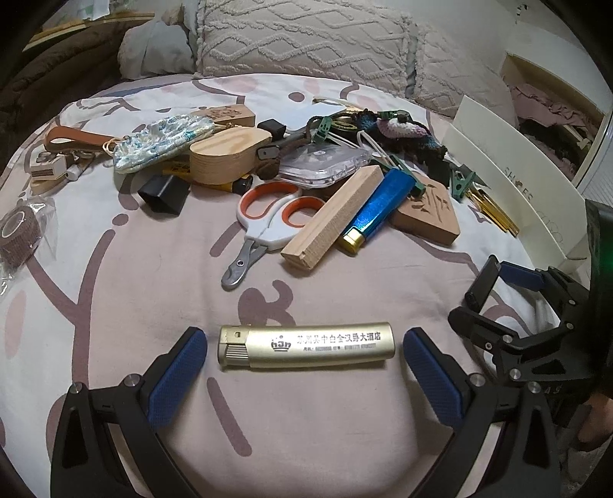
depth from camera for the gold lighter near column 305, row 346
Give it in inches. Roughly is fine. Roughly 4 in from the viewpoint.
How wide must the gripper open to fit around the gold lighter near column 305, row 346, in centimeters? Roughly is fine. Somewhere near 2 cm.
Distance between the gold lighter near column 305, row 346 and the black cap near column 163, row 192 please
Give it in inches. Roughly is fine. Estimated: 5 in.
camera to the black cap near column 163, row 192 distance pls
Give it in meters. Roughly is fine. Around 0.13 m.
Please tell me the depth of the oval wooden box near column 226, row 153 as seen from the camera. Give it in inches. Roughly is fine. The oval wooden box near column 226, row 153 sits about 6 in away.
